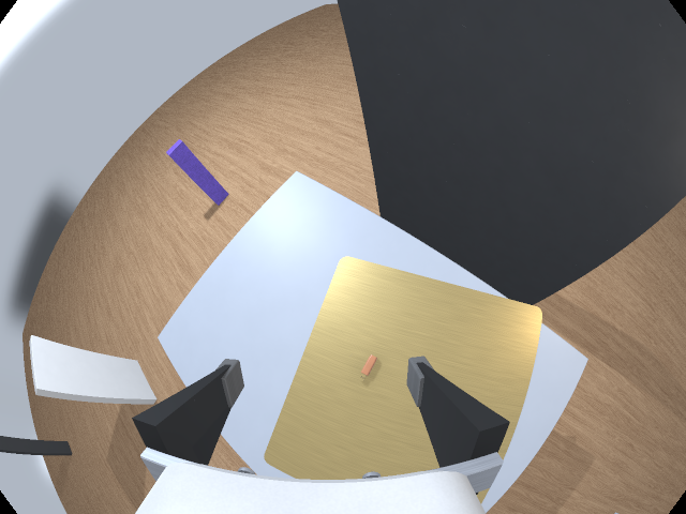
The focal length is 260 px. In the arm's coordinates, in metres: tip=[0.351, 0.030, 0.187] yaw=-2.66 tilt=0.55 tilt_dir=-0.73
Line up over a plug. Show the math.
Plug: pixel (368, 367)
Going straight down, the gripper lands at: (371, 367)
Error right in the image ≈ -0.005 m
Error up in the image ≈ 0.001 m
Image right, in the arm's axes = (cos(yaw), sin(yaw)) = (cos(-2.66), sin(-2.66)) = (-0.886, -0.463)
Image up, in the arm's axes = (-sin(yaw), cos(yaw)) = (0.463, -0.886)
Move = error right × image right + error up × image up = -0.005 × (-0.886, -0.463) + 0.001 × (0.463, -0.886) = (0.005, 0.001) m
New position = tip + move = (0.351, 0.030) + (0.005, 0.001) = (0.356, 0.031) m
Length of the move = √(0.005² + 0.001²) = 0.005 m
Lined up before the move (within 0.02 m)? 0.005 < 0.02, so yes
